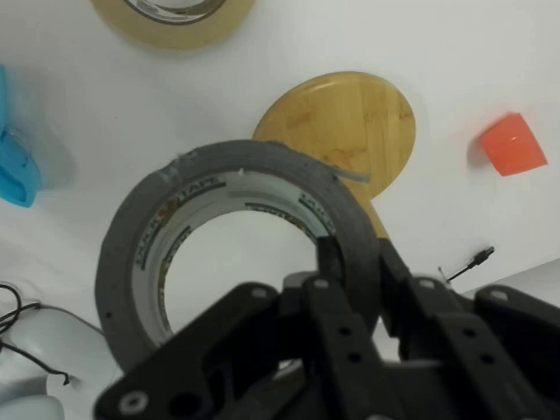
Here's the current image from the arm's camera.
Which one is less deep in the scene, the gray tape at (x=118, y=280) or the peg at (x=4, y=161)?
Answer:
The gray tape, by the look of it.
Which one is less deep in the scene, pixel (x=505, y=389) or pixel (x=350, y=129)?
Answer:
Pixel (x=505, y=389), by the look of it.
Which one is less deep in the scene, pixel (x=478, y=171) or pixel (x=228, y=402)?
Answer:
Pixel (x=228, y=402), by the look of it.
